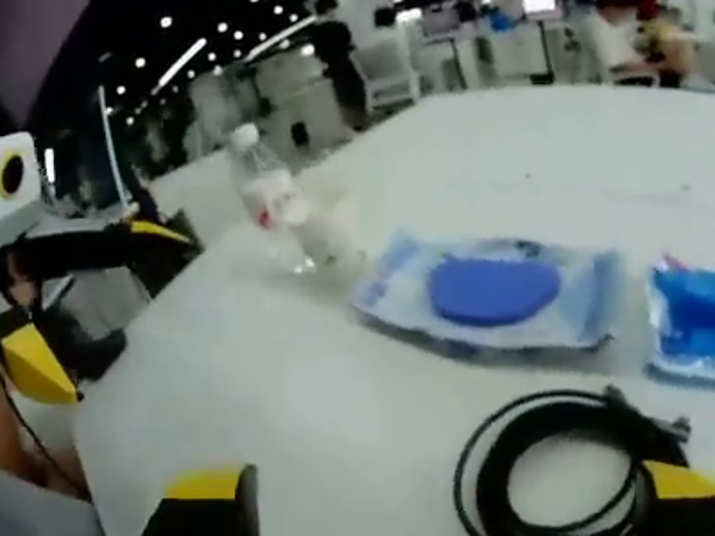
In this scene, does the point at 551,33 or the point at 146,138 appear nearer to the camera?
the point at 551,33

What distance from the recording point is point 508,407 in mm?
196

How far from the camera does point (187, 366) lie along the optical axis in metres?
0.38

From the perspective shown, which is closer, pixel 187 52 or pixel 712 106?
pixel 712 106

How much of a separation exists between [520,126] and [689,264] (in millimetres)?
457

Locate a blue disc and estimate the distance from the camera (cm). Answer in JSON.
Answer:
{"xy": [488, 293], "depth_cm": 27.5}

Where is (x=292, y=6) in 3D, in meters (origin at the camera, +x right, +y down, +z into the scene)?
(-1.100, -3.576, 4.300)

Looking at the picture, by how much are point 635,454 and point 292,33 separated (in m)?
5.61

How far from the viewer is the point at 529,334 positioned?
0.23 meters

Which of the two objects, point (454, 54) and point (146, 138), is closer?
point (454, 54)

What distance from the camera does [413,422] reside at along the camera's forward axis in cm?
22.2

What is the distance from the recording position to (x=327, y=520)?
0.19 meters

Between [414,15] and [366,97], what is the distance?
1.00 metres

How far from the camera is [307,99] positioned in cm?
460.8

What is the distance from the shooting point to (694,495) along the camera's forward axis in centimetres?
5.3

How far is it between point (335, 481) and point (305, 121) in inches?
198.97

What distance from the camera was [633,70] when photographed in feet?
4.76

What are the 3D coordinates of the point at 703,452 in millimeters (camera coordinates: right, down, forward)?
(174, 95, 117)
